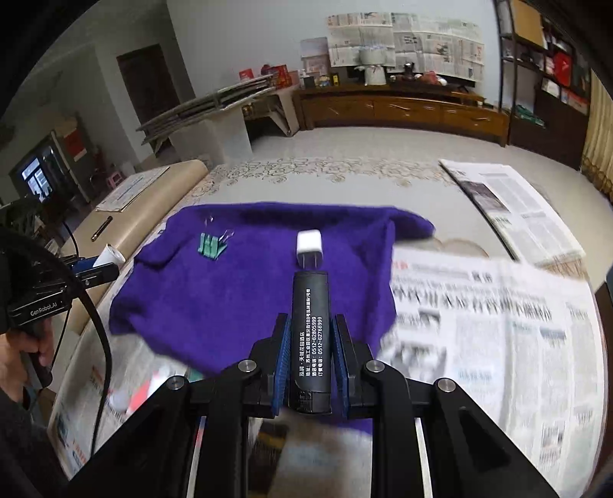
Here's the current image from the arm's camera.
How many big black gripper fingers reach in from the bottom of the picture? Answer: Two
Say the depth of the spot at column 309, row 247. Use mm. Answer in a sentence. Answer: It's roughly 245 millimetres from the lens.
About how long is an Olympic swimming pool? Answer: 50 metres
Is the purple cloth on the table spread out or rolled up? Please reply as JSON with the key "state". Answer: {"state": "spread out"}
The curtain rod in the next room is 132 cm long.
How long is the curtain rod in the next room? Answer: 132 cm
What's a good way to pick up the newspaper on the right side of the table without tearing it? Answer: Slide something flat under it or lift it gently by a folded edge, without tugging on a single thin sheet.
